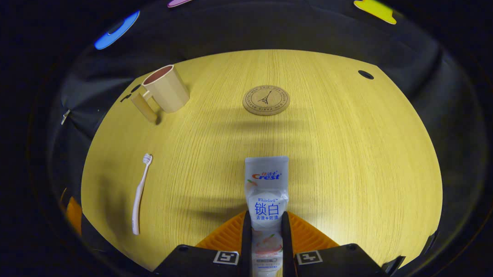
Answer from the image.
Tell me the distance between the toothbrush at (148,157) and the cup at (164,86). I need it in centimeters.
15.7
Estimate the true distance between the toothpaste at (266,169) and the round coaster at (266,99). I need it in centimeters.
18.3
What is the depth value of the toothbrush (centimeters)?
20.8
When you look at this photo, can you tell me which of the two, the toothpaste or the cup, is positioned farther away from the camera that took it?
cup
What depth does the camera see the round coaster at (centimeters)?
26.4
